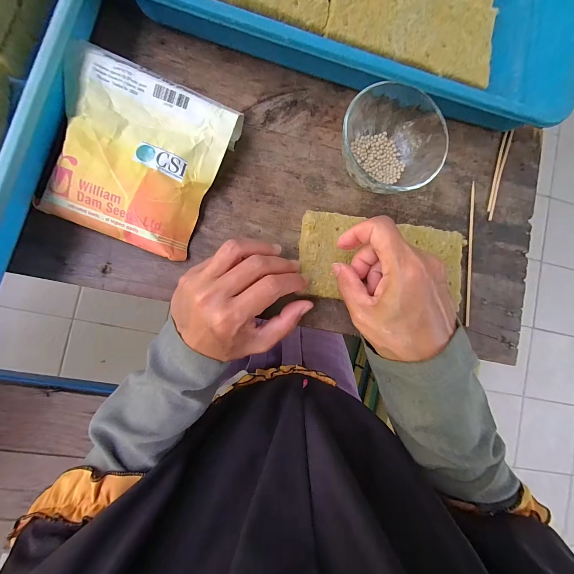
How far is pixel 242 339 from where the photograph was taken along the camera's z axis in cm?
19.7

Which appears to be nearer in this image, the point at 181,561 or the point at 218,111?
the point at 181,561

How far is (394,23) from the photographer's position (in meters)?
0.216

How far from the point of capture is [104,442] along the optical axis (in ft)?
0.706

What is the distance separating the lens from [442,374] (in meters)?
0.171

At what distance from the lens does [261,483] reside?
0.694 ft

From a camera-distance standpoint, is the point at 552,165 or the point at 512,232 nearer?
the point at 512,232

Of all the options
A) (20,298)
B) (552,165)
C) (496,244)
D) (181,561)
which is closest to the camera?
(181,561)

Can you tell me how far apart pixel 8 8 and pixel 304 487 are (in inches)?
17.02

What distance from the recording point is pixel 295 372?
0.364 m

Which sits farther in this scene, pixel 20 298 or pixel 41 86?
pixel 20 298

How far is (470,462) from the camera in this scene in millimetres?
203

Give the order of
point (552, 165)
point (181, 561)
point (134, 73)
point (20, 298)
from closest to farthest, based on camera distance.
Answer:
point (181, 561) → point (134, 73) → point (20, 298) → point (552, 165)

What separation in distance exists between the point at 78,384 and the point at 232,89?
57.6 centimetres

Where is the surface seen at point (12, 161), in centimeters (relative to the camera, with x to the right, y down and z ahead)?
(-17.9, -8.2, 17.2)

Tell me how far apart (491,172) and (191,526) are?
0.418 m

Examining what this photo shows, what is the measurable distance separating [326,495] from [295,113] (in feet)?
1.087

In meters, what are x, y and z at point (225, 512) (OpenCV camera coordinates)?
(-0.047, 0.173, 0.202)

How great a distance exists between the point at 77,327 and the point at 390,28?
1.097 m

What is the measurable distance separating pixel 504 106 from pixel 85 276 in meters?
0.385

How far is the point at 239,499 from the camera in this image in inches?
8.34

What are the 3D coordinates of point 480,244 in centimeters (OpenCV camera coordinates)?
(20.1, -4.4, 27.3)

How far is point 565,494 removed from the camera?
108.7cm
